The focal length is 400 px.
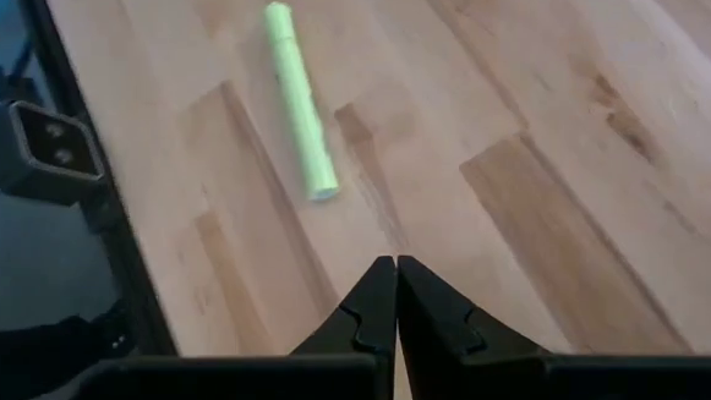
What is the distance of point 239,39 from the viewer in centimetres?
24.9

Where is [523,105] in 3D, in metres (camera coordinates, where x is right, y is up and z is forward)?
(0.088, 0.049, 0.206)

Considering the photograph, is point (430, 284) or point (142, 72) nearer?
point (430, 284)

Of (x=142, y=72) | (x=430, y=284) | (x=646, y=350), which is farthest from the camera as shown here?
(x=142, y=72)

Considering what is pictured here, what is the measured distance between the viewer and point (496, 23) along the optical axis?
218mm

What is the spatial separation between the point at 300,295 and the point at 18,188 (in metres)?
0.152

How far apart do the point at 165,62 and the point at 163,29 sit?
0.082 feet

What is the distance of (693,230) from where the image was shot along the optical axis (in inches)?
7.08

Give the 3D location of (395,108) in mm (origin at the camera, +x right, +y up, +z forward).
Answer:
(22, 51, 220)

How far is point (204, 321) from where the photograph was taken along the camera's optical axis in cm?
21.8

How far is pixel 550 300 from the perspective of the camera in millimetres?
186

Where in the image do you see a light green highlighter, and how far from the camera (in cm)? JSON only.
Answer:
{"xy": [299, 99], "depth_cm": 21.6}

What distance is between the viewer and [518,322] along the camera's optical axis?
0.614 feet

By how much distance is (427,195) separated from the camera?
207 mm

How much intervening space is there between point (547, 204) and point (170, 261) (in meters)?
0.207

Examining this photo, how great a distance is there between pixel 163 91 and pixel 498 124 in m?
0.205

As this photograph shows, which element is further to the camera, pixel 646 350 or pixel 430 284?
pixel 646 350

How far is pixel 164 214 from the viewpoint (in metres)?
0.235
